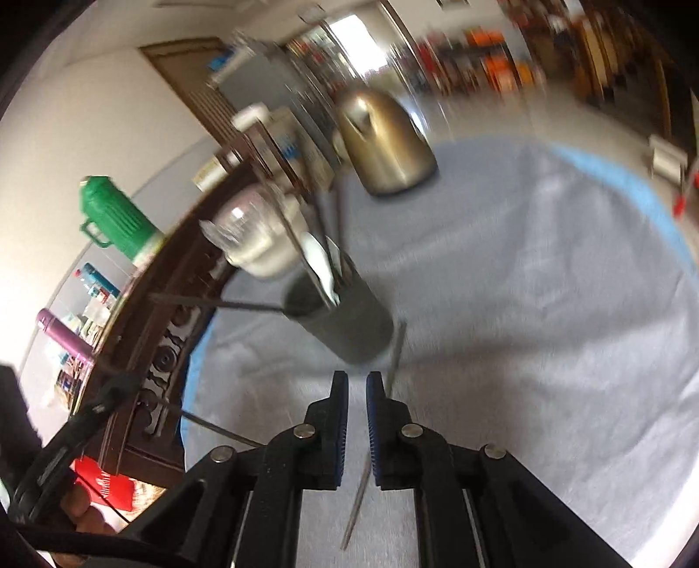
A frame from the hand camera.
**Measure how much further back the surface at (246, 150) is relative to the surface at (153, 354).**
About 34.4 inches.

**Report the point-to-point distance between the surface at (151, 169) and the surface at (153, 354).**
Approximately 67.2 inches.

**How far does the surface at (558, 211) lie from the point of view of this shot?**
That's 10.4 inches.

**The surface at (258, 245) or the surface at (151, 169), farther from camera?**
That would be the surface at (151, 169).

